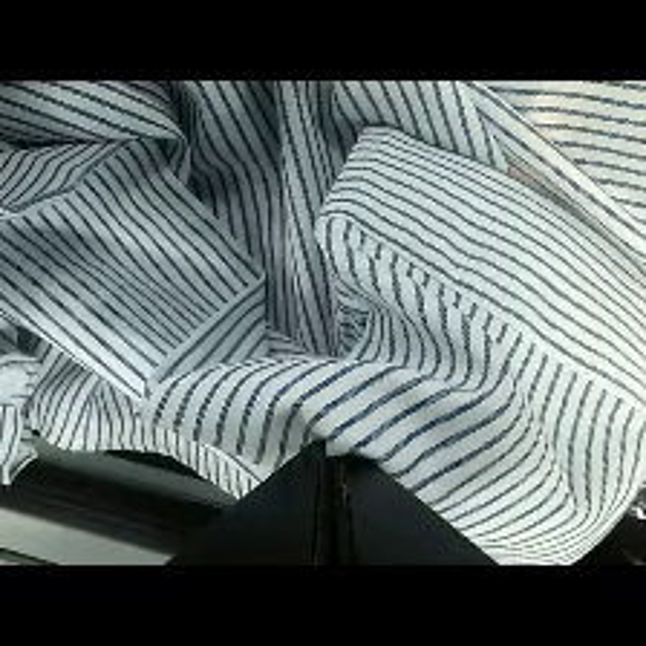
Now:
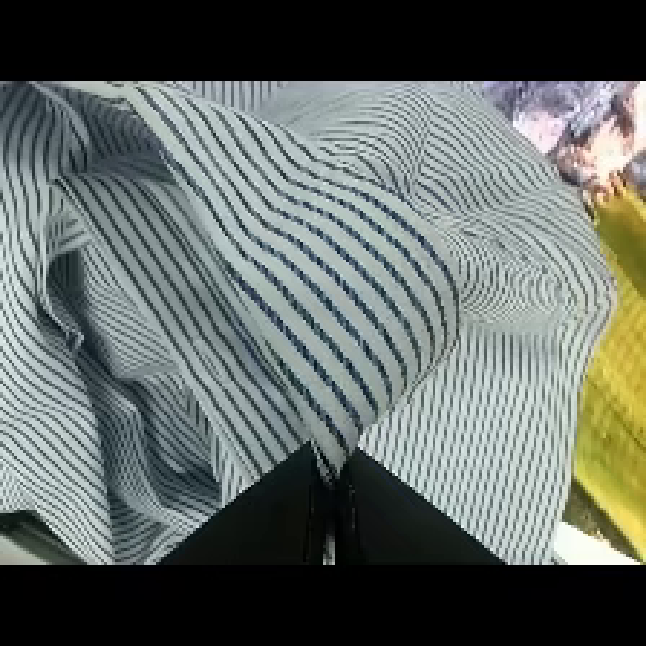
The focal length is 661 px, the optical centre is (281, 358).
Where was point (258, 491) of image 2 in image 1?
on the gripper
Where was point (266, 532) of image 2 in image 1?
on the gripper
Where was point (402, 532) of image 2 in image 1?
on the gripper
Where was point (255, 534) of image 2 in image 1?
on the gripper
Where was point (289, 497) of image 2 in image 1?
on the gripper
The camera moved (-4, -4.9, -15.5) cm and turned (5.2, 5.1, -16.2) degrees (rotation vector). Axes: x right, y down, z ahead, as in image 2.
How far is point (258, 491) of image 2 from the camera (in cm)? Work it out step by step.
Match in image 1: it moves with the camera, so can't triangulate
Depth by eye: about 12.9 cm
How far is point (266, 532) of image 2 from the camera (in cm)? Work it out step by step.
Match in image 1: it moves with the camera, so can't triangulate
Depth by eye: about 11.1 cm
